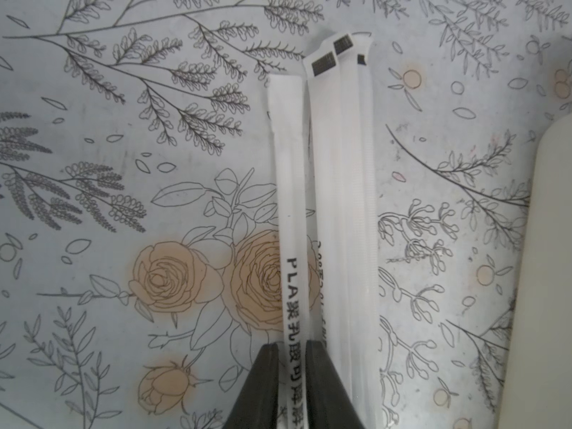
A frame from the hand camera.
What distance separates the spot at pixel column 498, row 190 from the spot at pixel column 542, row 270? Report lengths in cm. about 3.6 centimeters
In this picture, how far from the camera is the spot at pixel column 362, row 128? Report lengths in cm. about 10.2 centimeters
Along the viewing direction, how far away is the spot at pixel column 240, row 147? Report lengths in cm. about 9.8 centimeters
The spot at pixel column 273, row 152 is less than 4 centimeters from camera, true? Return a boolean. false
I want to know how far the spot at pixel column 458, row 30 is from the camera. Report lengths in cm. about 11.0 centimeters
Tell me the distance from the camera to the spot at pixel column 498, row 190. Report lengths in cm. about 11.1 centimeters
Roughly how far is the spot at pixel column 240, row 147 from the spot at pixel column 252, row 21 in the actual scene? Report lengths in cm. about 4.9 centimeters
